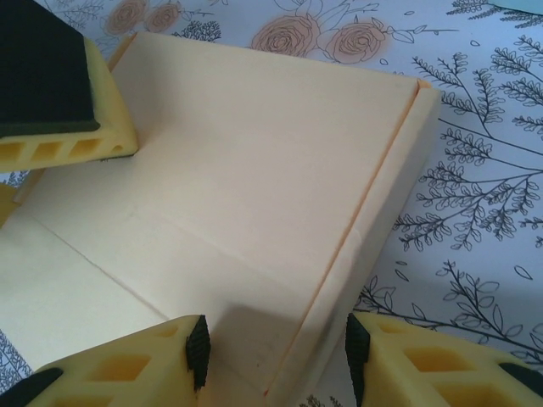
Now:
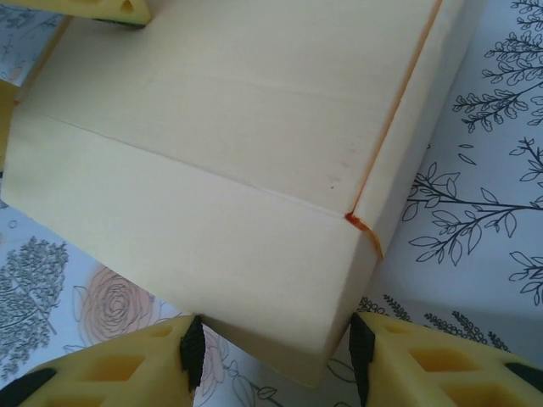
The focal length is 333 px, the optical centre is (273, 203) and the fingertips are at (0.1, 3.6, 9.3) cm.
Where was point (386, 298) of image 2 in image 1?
[332, 399]
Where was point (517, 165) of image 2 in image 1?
[442, 285]
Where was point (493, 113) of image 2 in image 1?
[424, 234]
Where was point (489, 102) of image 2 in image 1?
[421, 224]
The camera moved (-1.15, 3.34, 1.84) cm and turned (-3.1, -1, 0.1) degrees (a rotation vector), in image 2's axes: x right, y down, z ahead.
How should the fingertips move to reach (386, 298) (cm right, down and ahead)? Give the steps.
Match in image 1: (332, 399)
Lens distortion: small
Without the rotation = (332, 399) rotated by (3.1, 1, -0.1) degrees = (336, 376)
Shift in y = 376 - 298 = 78 px
Pixels from centre = 376 - 203 = 173 px
Depth = (focal length * move down - pixels from centre * move ahead) / shift = (333 * 3.34 - 173 * 1.84) / 78 = (1112.22 - 318.32) / 78 = 793.9 / 78 = 10.2 cm
Right of the camera = (x - centre x) * depth / focal length = (386 - 273) * 10.2 / 333 = 3.5 cm
Down from the camera = (y - centre y) * depth / focal length = (298 - 203) * 10.2 / 333 = 2.9 cm
Offset = (right, down, depth) - fingertips = (3.5, 2.9, 10.2) - (0.1, 3.6, 9.3) = (3.4, -0.7, 0.9) cm
If I closed now, would that point be between the fingertips? maybe
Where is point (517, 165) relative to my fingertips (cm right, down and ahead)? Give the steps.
Match in image 1: (442, 285)
Lens distortion: small
Without the rotation = (442, 285) rotated by (3.1, 1, -0.1) degrees = (447, 266)
Shift in y = 266 - 165 = 101 px
Pixels from centre = 266 - 203 = 63 px
Depth = (focal length * move down - pixels from centre * move ahead) / shift = (333 * 3.34 - 63 * 1.84) / 101 = (1112.22 - 115.92) / 101 = 996.3 / 101 = 9.9 cm
Right of the camera = (x - centre x) * depth / focal length = (517 - 273) * 9.9 / 333 = 7.3 cm
Down from the camera = (y - centre y) * depth / focal length = (165 - 203) * 9.9 / 333 = -1.1 cm
Offset = (right, down, depth) - fingertips = (7.3, -1.1, 9.9) - (0.1, 3.6, 9.3) = (7.2, -4.7, 0.6) cm
If I closed now, would that point be between the fingertips? no
